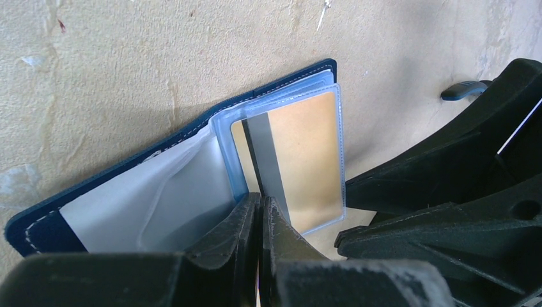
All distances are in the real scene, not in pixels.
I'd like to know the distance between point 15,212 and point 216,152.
approx. 7.3 cm

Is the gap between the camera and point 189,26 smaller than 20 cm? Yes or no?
yes

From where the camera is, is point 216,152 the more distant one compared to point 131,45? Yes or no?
yes

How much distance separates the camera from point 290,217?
approx. 16.4 cm

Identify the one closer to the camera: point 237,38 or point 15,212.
point 15,212

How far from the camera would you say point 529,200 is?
approx. 10.4 cm

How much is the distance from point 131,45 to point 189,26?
approx. 2.3 cm

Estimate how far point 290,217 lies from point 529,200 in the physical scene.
approx. 10.9 cm

